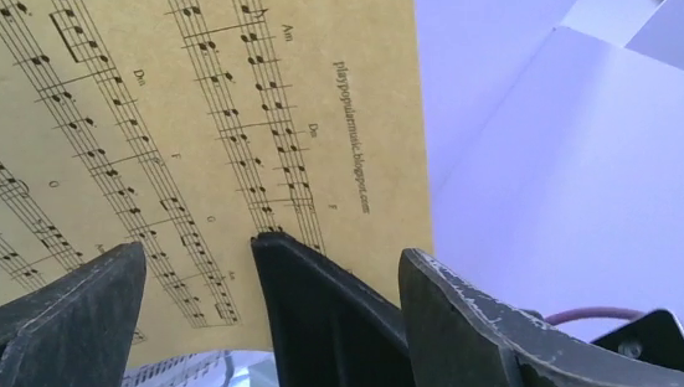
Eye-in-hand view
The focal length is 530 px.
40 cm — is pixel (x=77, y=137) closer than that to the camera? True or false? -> True.
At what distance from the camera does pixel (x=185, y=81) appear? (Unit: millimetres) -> 149 mm.
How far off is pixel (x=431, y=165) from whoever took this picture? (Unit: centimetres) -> 98 cm.
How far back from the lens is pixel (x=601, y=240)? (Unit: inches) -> 33 in.
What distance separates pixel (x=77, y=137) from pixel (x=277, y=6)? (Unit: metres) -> 0.07 m.
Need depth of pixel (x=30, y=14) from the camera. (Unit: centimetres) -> 13 cm.
